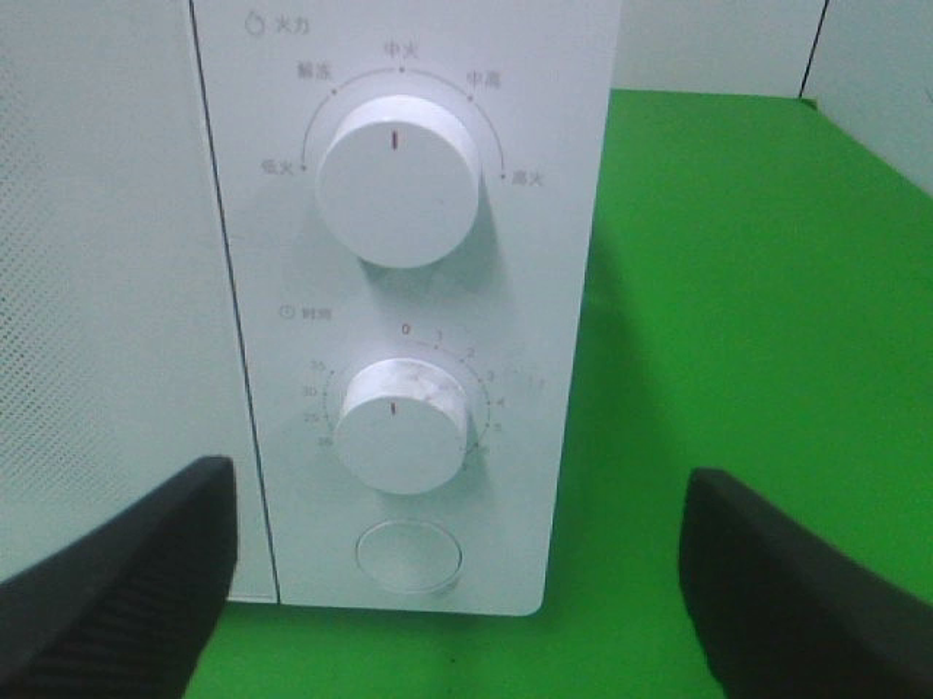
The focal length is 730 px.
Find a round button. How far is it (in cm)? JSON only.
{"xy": [400, 166], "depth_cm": 15.9}
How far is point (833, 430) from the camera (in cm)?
37.7
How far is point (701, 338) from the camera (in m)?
0.447
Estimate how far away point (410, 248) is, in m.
0.169
